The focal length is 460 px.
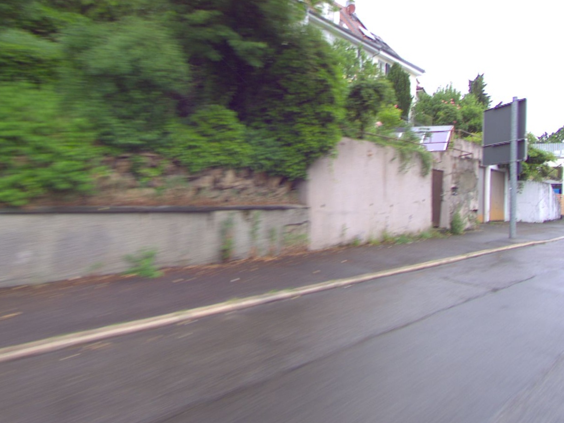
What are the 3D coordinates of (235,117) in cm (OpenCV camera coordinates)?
(-94, -179, 895)

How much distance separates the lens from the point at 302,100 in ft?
32.4

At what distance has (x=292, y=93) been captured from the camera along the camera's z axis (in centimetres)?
969

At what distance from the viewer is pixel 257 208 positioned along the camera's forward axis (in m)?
9.15

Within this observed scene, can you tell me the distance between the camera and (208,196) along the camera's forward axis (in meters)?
8.54

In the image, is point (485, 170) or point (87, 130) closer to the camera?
point (87, 130)

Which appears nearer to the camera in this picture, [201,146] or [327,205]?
[201,146]

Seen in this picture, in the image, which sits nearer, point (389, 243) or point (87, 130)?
point (87, 130)

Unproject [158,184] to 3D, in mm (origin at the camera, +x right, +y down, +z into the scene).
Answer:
(-2166, -459, 7803)

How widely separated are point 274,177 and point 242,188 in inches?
36.4

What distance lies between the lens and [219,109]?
34.8ft

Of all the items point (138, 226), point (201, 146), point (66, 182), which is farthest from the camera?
point (201, 146)

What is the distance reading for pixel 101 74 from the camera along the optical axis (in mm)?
6947

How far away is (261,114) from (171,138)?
2806mm

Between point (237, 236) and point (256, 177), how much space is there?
163 cm

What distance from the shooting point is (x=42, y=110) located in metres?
6.18

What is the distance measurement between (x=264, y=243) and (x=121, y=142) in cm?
363

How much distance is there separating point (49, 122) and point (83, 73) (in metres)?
1.22

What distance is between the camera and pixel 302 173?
1046 cm

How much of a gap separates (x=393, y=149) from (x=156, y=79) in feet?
26.0

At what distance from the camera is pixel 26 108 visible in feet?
20.0

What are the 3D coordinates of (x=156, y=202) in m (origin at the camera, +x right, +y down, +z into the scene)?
(-2.16, -0.15, 7.69)

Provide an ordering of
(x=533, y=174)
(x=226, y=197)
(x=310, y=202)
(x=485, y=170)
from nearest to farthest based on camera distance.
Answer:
(x=226, y=197) < (x=310, y=202) < (x=485, y=170) < (x=533, y=174)
